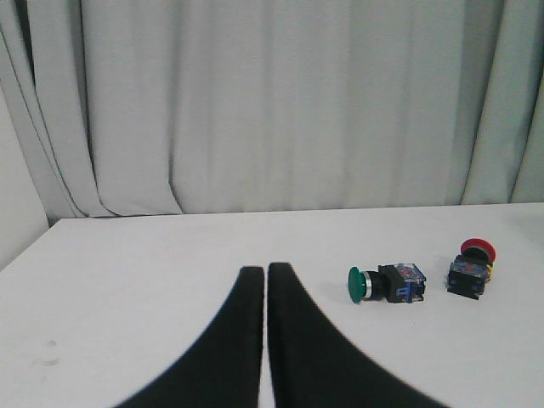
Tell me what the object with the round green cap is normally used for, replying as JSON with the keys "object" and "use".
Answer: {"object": "push button switch", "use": "pressing to start or control a machine or electrical circuit"}
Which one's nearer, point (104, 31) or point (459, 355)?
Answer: That's point (459, 355).
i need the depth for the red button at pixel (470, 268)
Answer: I'd estimate 466 mm.
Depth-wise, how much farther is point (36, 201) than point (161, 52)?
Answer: The gap is 104 mm.
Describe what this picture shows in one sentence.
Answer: Two push button switches, one with a green cap and one with a red cap, lie on a white table in front of a pale grey curtain, with dark gripper fingers at the bottom of the view.
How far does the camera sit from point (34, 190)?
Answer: About 668 mm.
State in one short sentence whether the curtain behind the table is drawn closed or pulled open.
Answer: The curtain is drawn closed.
